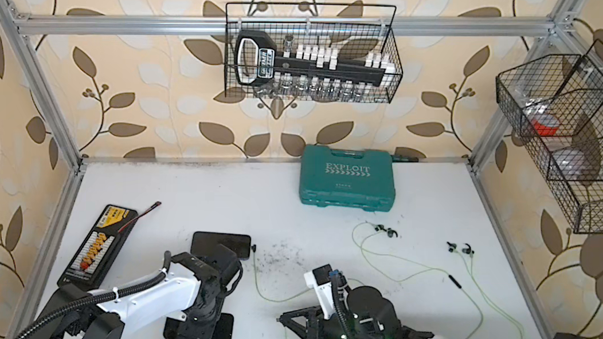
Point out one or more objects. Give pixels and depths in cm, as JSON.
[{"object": "blue edged black smartphone", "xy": [235, 243], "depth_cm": 106.9}, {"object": "black socket holder rail", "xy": [256, 59], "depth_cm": 86.0}, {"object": "black yellow battery pack", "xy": [87, 269], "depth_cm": 95.8}, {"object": "green plastic tool case", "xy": [329, 176], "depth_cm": 114.1}, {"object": "red item in basket", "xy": [544, 124], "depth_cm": 82.4}]
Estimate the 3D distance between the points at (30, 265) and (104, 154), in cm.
38.3
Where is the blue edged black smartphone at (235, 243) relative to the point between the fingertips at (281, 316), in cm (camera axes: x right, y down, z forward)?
-9.8, -12.1, 24.0
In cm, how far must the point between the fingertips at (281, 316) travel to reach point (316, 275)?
12.6
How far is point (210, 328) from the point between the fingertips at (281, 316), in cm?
14.2
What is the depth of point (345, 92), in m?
0.895
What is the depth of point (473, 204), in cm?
114.3
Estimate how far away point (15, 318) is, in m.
0.984
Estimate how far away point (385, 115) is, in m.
1.148
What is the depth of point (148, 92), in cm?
109.2
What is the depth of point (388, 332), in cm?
66.4
